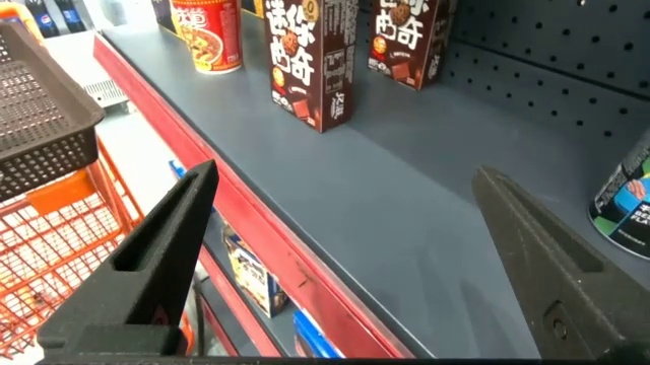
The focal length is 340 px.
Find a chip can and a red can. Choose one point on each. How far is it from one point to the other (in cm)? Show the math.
Chip can: pixel (620, 208), depth ≈ 25.1 cm
Red can: pixel (208, 20), depth ≈ 41.3 cm
Offset across the image ≈ 42.5 cm
Depth offset = 41.3 - 25.1 = 16.2 cm
Straight-line distance = √(offset across the image² + depth offset²) = √(42.5² + 16.2²) = 45.5 cm
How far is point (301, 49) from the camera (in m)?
0.33
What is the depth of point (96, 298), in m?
0.07
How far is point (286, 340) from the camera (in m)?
0.57
